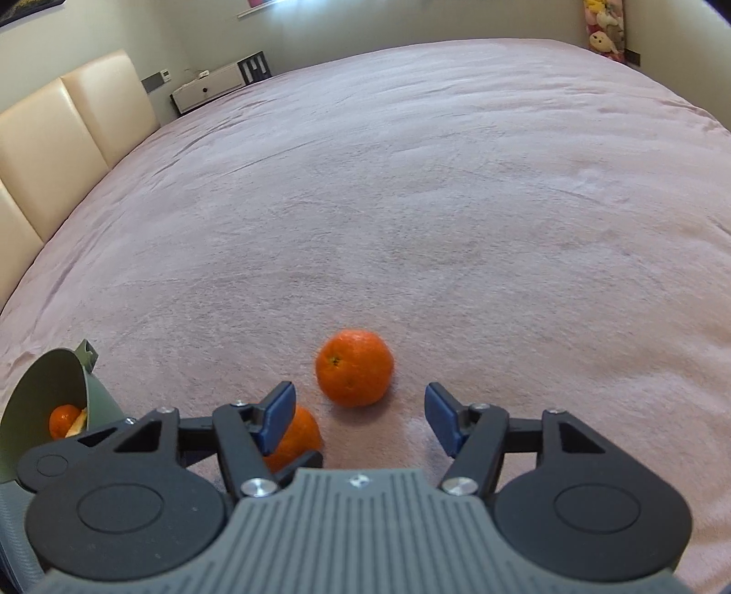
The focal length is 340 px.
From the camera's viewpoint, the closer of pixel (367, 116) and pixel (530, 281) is pixel (530, 281).
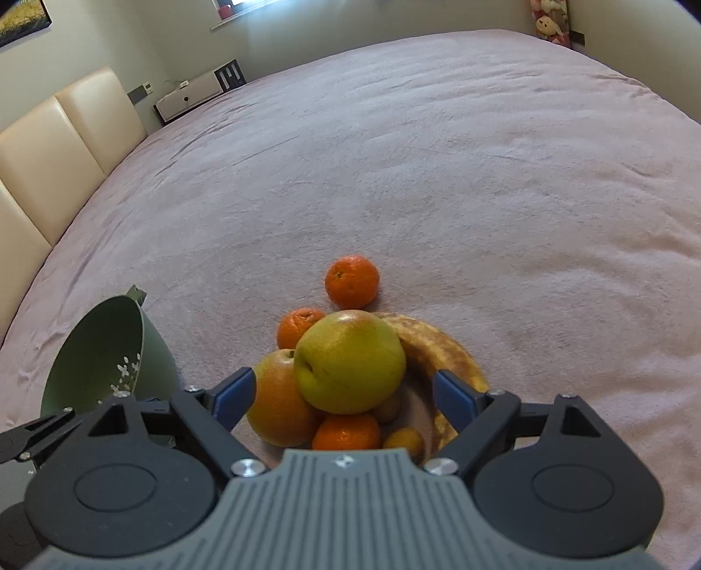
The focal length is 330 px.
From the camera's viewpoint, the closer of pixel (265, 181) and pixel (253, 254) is pixel (253, 254).
